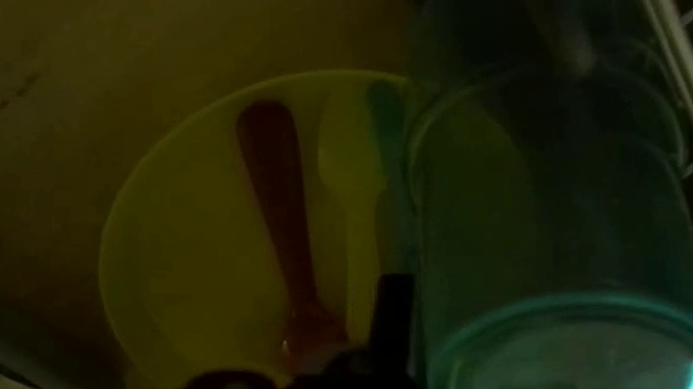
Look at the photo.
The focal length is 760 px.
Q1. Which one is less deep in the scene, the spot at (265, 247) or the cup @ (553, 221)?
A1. The cup @ (553, 221).

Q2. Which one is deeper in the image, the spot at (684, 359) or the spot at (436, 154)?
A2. The spot at (436, 154).

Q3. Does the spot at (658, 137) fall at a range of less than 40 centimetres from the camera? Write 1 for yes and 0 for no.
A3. 1

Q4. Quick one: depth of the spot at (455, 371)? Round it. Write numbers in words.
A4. Sixteen centimetres.

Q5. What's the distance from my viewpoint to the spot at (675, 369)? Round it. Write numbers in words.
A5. Fifteen centimetres.

